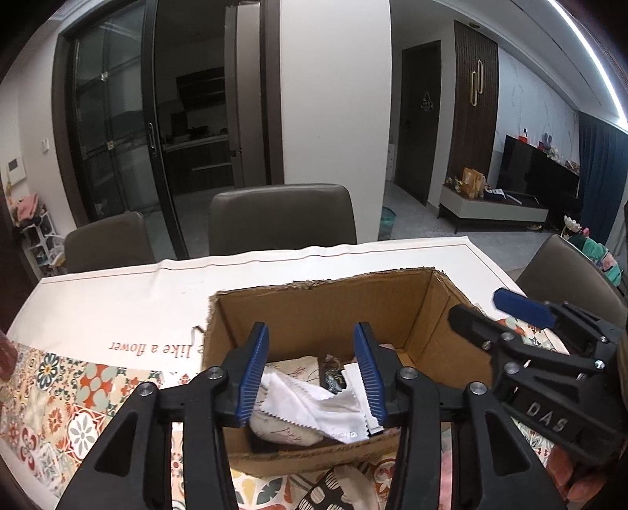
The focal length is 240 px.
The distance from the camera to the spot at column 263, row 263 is 19.9 in.
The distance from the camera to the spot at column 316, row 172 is 49.5 in.
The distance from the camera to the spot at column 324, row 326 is 10.0 in.
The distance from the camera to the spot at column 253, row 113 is 44.6 in.
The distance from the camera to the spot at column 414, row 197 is 114.4 in.
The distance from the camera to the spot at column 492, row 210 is 77.1 in.
